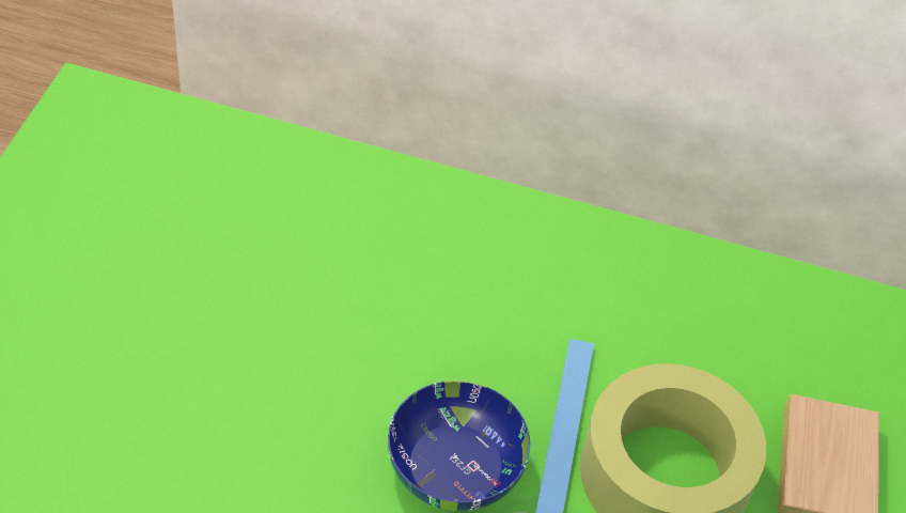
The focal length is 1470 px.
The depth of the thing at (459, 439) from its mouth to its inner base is 1.2 inches.
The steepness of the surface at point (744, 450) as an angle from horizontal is 0 degrees.
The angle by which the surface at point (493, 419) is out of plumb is 38 degrees.
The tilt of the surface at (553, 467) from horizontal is 0 degrees.
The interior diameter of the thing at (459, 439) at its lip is 3.6 inches.
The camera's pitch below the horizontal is 50 degrees.
